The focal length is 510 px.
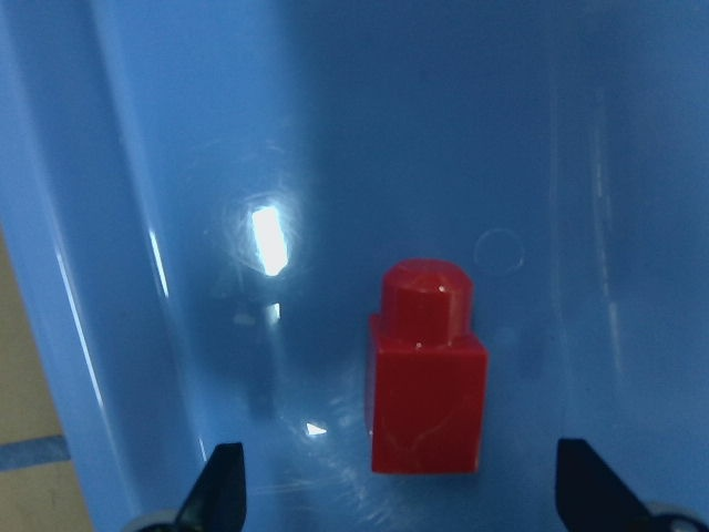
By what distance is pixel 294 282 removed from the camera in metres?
0.17

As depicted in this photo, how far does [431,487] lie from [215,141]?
139 millimetres

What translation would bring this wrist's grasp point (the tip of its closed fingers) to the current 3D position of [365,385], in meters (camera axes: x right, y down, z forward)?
(-0.010, -0.018, 0.014)

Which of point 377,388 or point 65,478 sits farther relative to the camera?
point 65,478

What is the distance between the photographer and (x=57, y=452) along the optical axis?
0.568ft

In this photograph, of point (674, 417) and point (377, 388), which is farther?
point (674, 417)

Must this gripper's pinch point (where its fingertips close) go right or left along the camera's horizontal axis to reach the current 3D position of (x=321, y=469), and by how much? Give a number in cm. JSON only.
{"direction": "left", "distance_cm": 2.5}

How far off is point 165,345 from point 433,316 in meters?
0.09

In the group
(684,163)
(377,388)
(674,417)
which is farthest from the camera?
(674,417)

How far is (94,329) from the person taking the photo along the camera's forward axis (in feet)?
0.46

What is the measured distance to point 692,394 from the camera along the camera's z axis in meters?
0.18

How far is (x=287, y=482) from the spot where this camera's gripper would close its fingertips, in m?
0.05

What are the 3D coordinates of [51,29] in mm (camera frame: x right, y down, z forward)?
(-78, -61, 131)

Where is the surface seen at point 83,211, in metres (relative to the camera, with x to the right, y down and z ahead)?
(-0.073, -0.015, 0.137)

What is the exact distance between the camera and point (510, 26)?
0.495 ft

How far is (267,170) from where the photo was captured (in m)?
0.16

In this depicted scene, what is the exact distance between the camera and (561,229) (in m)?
0.17

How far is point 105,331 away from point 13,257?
0.097 ft

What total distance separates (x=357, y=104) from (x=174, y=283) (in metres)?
0.08

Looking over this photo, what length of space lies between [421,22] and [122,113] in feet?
0.30

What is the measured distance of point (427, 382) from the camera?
0.468 ft

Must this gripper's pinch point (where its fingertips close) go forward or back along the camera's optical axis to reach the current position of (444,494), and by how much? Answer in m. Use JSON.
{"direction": "forward", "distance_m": 0.026}

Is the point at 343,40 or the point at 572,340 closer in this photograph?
the point at 343,40

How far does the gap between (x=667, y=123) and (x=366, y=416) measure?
134 millimetres

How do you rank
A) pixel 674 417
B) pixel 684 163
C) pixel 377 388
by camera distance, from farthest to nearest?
pixel 674 417 → pixel 684 163 → pixel 377 388

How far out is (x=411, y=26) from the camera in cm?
14.9

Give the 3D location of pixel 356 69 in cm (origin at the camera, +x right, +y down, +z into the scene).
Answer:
(0.0, -5.8, 15.1)
